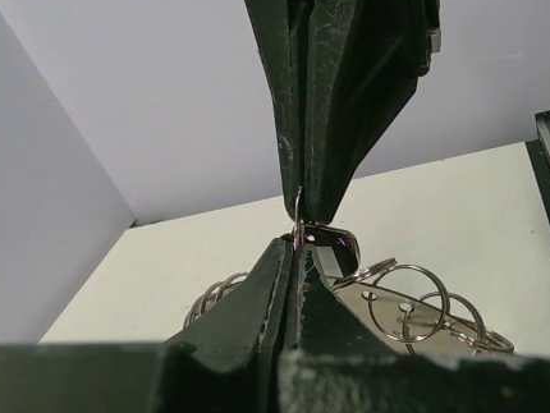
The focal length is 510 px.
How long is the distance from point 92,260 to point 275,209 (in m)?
0.34

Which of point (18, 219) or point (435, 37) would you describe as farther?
point (18, 219)

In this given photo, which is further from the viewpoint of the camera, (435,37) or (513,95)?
(513,95)

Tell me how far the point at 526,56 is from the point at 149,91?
0.57 meters

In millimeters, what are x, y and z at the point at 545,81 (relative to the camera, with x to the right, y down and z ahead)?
(370, -172, 656)

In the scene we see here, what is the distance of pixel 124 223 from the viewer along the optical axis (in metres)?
0.98

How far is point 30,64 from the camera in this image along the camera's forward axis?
84.2 centimetres

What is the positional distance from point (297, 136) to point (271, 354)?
0.325 feet

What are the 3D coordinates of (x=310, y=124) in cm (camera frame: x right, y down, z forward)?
(1.1, -2.6, 16.0)

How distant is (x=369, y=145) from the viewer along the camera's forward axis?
0.608 ft

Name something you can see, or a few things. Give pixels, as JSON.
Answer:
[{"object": "small ring", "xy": [298, 210]}]

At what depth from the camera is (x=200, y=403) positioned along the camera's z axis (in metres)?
0.05

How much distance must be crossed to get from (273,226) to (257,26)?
59.4 cm

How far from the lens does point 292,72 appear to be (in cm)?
16.0

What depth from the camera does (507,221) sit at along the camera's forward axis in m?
0.55

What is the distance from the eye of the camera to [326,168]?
0.16 metres

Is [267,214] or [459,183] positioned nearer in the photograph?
[459,183]

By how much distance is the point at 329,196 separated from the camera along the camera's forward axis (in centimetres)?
16.4
